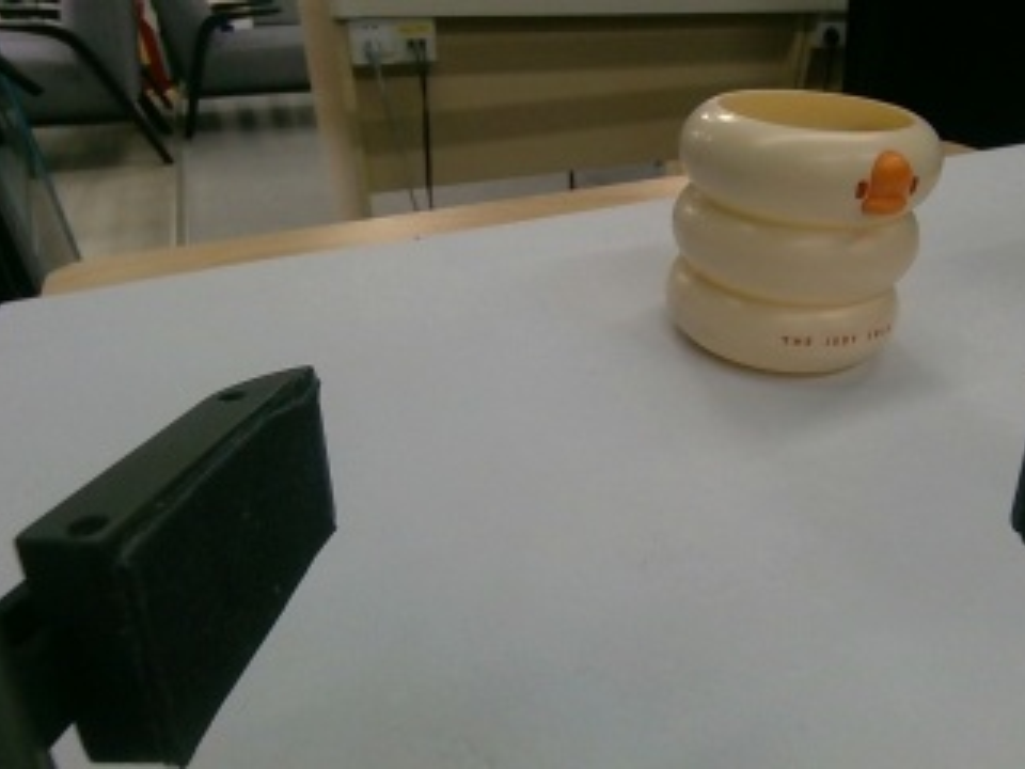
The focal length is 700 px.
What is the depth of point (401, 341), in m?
0.311
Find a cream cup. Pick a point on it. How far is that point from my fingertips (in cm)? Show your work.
Where the fingertips would meet: at (662, 423), depth ≈ 11.2 cm
Cream cup: at (818, 158), depth ≈ 24.1 cm
Ahead = object depth - fingertip depth = 24.1 - 11.2 = 12.9 cm
Right of the fingertips ≈ 6.7 cm
Down from the fingertips ≈ -8.5 cm
Distance = sqrt(ahead^2 + right^2 + down^2) = sqrt(12.9^2 + 6.7^2 + (-8.5)^2) = 16.8 cm
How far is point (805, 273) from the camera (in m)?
0.263
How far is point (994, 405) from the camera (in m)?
0.280
